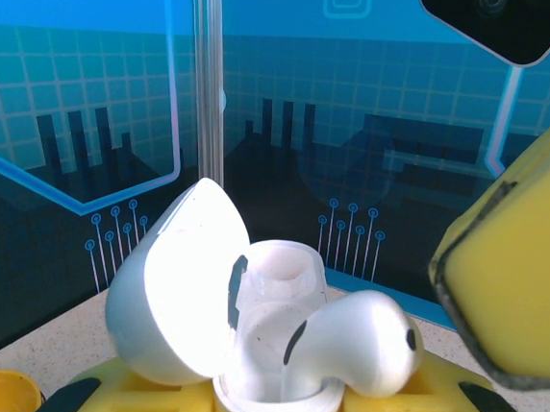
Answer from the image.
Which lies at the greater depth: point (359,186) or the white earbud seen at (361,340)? point (359,186)
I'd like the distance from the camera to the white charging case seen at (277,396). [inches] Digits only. 2.2
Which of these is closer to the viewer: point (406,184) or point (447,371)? point (447,371)
